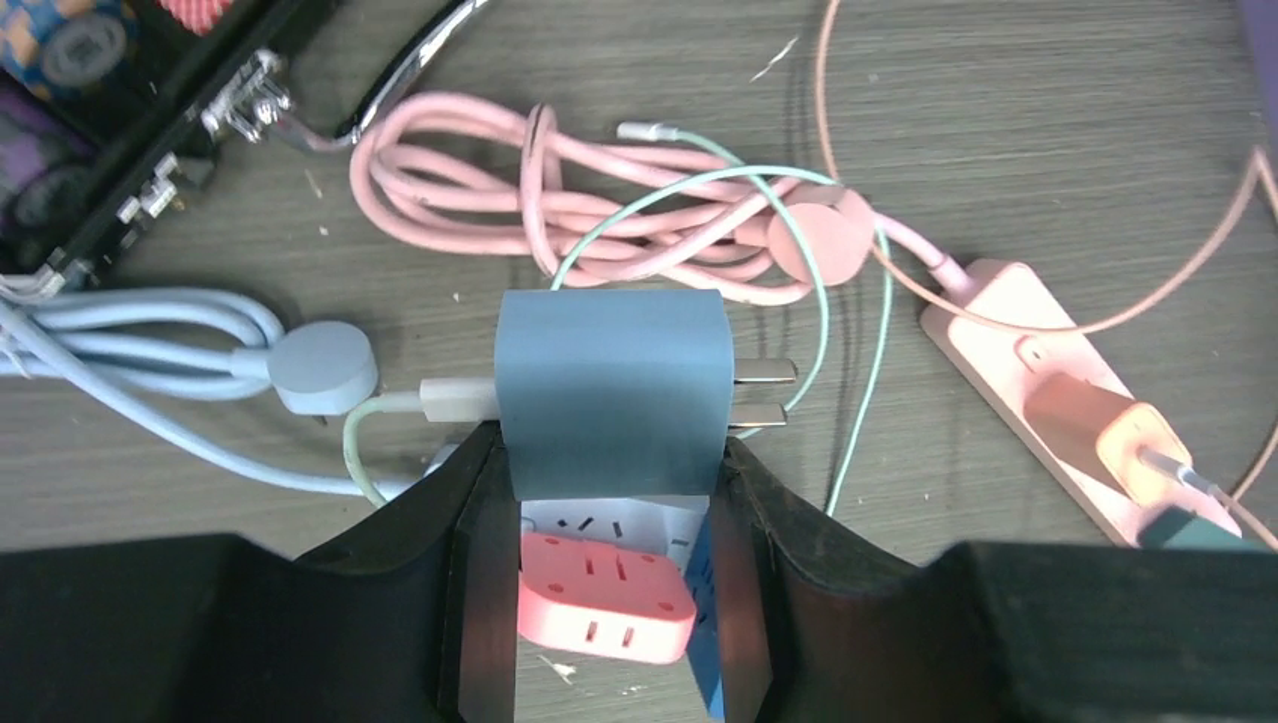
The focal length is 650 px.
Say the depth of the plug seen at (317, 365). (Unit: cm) Approx. 24.1 cm.
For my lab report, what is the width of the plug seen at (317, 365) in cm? Approx. 3.5 cm.
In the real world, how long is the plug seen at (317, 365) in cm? Approx. 5.1 cm.
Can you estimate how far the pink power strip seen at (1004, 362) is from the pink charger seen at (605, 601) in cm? Approx. 19.4 cm.
